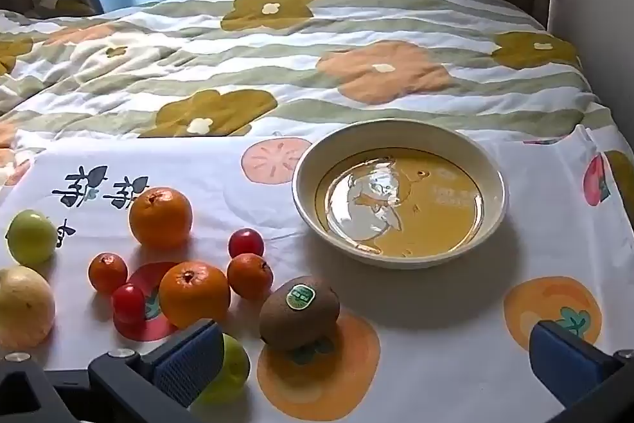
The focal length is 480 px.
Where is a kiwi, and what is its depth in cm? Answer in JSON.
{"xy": [300, 313], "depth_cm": 34.0}
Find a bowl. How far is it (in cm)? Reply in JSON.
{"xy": [417, 211], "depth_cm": 45.7}
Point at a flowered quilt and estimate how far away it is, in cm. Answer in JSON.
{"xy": [282, 63], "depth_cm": 104.3}
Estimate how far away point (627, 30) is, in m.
1.050
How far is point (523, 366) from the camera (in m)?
0.347
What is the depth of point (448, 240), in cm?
43.1
